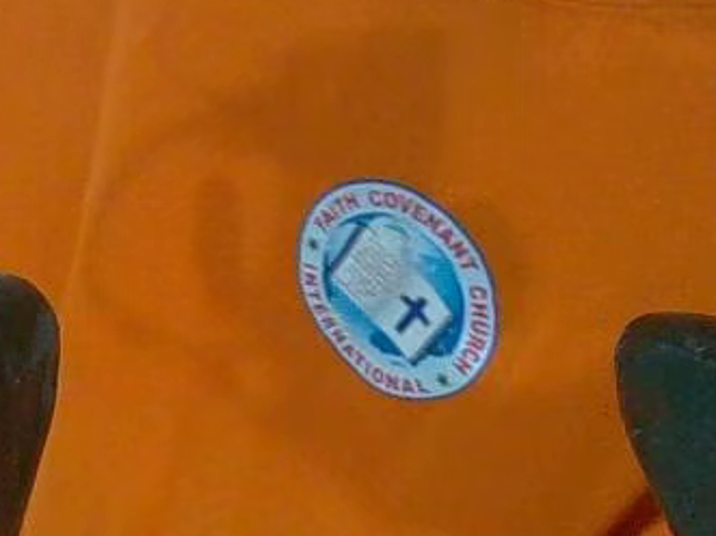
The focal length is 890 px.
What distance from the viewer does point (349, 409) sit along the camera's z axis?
0.312 m

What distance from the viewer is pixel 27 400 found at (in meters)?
0.087

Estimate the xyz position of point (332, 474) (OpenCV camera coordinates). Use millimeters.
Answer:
(-11, 79, 333)

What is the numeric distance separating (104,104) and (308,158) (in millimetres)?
95

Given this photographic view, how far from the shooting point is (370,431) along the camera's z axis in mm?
309

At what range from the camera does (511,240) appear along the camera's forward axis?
0.242m

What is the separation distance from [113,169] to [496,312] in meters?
0.153

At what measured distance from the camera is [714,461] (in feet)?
0.280

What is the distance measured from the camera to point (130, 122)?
30.2cm

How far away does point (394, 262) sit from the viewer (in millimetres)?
267

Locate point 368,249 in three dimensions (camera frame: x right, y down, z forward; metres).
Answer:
(0.003, -0.006, 0.271)

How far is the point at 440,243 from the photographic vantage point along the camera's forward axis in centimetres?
25.5

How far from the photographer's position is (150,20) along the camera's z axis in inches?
10.91

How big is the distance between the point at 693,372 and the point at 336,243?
193 millimetres

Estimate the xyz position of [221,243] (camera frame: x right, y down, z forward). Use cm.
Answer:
(-4.9, -0.9, 30.7)
